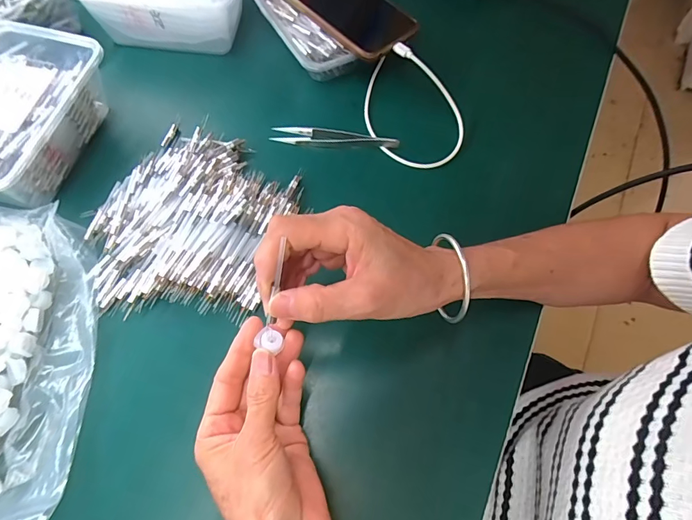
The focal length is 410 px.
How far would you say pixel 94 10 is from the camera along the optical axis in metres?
0.418

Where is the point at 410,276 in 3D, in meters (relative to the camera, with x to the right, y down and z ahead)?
(0.038, 0.010, 0.242)

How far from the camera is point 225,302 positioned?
1.089 ft

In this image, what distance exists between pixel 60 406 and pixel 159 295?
0.106m

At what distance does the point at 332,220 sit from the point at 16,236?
29.8 centimetres

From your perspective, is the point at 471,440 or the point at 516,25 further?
the point at 516,25

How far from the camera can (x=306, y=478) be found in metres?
0.246

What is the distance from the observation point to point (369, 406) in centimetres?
31.0

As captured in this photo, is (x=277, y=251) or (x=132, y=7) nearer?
(x=277, y=251)

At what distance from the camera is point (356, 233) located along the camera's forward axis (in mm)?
231

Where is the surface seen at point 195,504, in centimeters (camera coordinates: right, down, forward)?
(-10.6, 17.1, 27.8)

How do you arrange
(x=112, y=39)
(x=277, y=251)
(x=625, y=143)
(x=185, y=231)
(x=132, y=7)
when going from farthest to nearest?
(x=625, y=143) → (x=112, y=39) → (x=132, y=7) → (x=185, y=231) → (x=277, y=251)

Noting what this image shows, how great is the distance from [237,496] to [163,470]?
0.337 feet

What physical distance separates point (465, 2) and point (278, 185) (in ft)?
1.230

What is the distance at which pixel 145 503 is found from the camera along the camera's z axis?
0.274m

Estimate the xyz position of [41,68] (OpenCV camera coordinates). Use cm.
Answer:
(-27.4, -17.2, 36.0)

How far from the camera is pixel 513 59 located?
526 millimetres

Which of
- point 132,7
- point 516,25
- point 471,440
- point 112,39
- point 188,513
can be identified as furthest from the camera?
point 516,25

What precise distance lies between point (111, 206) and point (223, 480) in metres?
0.258

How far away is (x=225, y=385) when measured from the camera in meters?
0.259

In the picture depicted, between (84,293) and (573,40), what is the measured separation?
600 millimetres

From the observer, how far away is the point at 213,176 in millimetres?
365

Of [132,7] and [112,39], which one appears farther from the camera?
[112,39]
